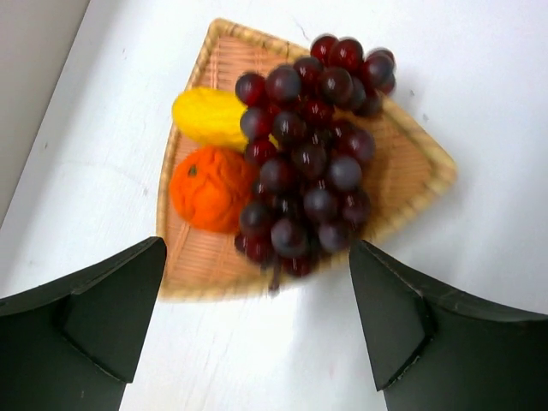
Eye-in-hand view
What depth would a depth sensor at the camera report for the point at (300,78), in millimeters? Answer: 189
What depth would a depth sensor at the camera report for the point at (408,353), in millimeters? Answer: 87
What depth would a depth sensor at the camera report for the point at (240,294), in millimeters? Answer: 246
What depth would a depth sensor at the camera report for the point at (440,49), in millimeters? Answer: 256
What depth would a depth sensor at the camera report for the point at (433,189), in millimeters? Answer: 187
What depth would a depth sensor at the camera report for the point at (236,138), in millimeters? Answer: 241
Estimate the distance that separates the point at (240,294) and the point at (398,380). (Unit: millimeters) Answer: 163
